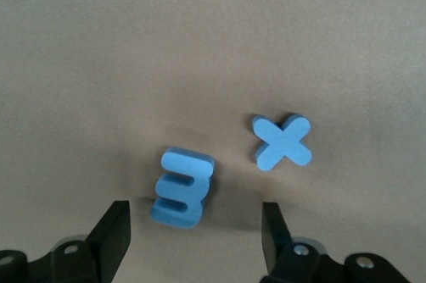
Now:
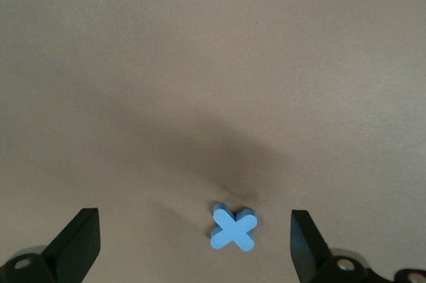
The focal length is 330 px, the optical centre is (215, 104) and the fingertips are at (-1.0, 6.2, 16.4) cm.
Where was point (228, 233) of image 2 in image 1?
[276, 147]
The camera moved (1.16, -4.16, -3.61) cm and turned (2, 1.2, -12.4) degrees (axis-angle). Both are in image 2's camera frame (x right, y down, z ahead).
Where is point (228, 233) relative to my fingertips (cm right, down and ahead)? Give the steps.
In image 1: (276, 147)
Lens distortion: small
Without the rotation = (276, 147) rotated by (-2, -1.2, 12.4) degrees = (257, 170)
Shift in y = 170 - 233 = -63 px
Pixels from centre = 170 - 104 = 66 px
Depth = (focal length × move down - pixels from centre × move ahead) / shift = (330 × (-4.16) - 66 × (-3.61)) / (-63) = (-1372.8 - (-238.26)) / (-63) = -1134.54 / (-63) = 18.0 cm
Right of the camera = (x - centre x) × depth / focal length = (228 - 215) × 18.0 / 330 = 0.7 cm
Down from the camera = (y - centre y) × depth / focal length = (233 - 104) × 18.0 / 330 = 7.0 cm
From the fingertips = (right, down, depth) - fingertips = (0.7, 7.0, 18.0) - (-1.0, 6.2, 16.4) = (1.7, 0.8, 1.6) cm
Would closing now pinch that exact spot? maybe
